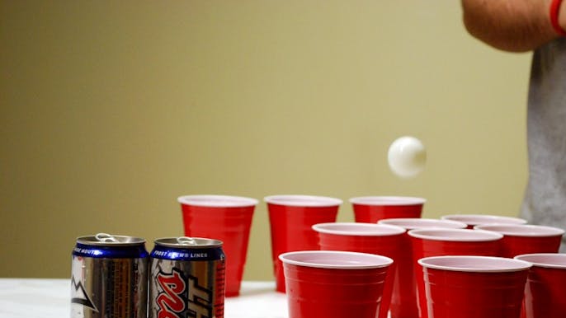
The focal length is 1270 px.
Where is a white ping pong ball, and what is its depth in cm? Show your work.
Position in the image: (407, 156)
Opposite edges: (405, 177), (408, 136)
Size in pixels = √((408 − 405)² + (177 − 136)²) = 41 px
Actual size ≈ 4.7 cm
Depth = focal length × actual size / size in pixels = 1270 × 4.7 / 41 = 145.6 cm
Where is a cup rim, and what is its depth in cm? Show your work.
Position in the image: (335, 259)
Opposite edges: (278, 257), (393, 262)
Size in pixels = √((393 − 278)² + (262 − 257)²) = 115 px
Actual size ≈ 9.1 cm
Depth = focal length × actual size / size in pixels = 1270 × 9.1 / 115 = 100.5 cm
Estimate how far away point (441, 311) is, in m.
0.96
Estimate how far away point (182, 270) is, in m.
0.90
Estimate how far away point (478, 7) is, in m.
1.44
